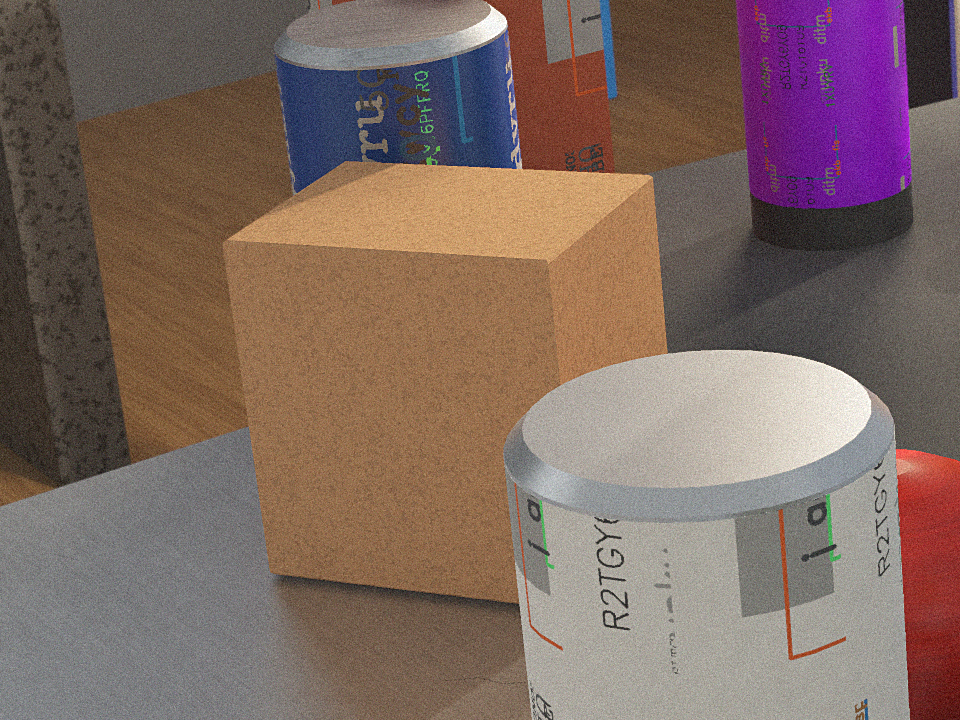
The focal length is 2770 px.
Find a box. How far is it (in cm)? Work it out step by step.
Pixel: (426, 355)
Opposite edges: (431, 592), (451, 166)
Size in the image = √((451 - 431)² + (592 - 166)²) = 426 px
Real size ≈ 11.3 cm
Depth = focal length · real size / size in the image = 2770 · 11.3 / 426 = 73.5 cm
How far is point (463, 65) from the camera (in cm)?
75.5
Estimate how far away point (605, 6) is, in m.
4.078
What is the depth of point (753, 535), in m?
0.492
